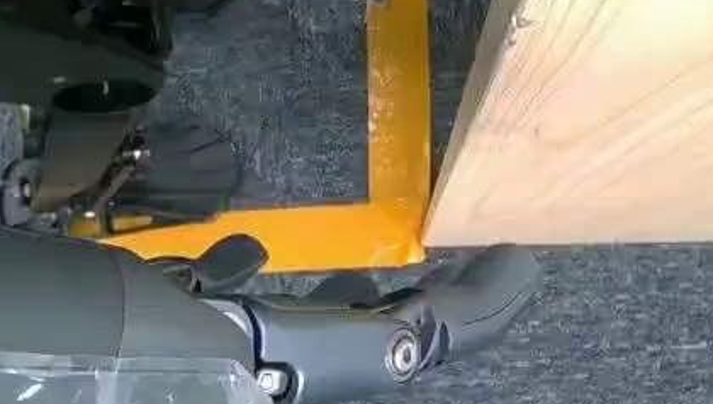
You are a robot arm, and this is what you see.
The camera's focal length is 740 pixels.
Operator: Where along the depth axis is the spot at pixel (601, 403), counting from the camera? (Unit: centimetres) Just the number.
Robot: 68.5
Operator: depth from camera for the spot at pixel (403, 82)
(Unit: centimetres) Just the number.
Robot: 72.8
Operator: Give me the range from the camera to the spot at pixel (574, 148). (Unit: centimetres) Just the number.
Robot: 23.6
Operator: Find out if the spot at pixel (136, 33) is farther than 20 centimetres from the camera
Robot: yes
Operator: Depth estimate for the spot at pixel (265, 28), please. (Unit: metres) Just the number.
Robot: 0.735
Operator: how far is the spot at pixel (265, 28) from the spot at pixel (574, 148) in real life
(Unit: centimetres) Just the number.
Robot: 54.8
